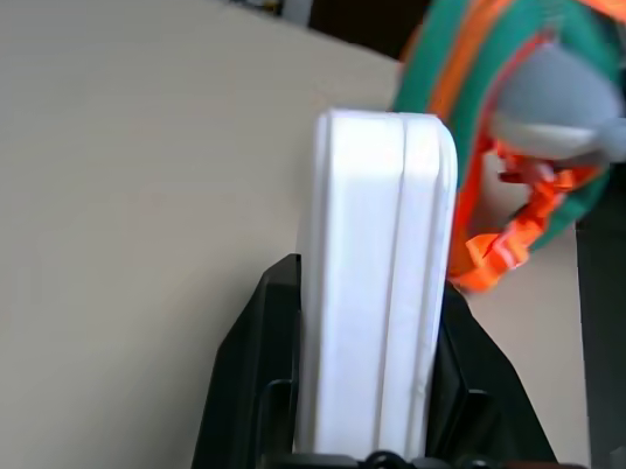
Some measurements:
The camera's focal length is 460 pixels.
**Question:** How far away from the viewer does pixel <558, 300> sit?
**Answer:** 444 mm.

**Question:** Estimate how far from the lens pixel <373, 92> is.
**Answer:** 586 mm.

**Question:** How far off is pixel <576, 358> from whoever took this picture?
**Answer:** 406 mm.

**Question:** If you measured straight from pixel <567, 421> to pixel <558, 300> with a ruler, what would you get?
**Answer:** 122 mm.

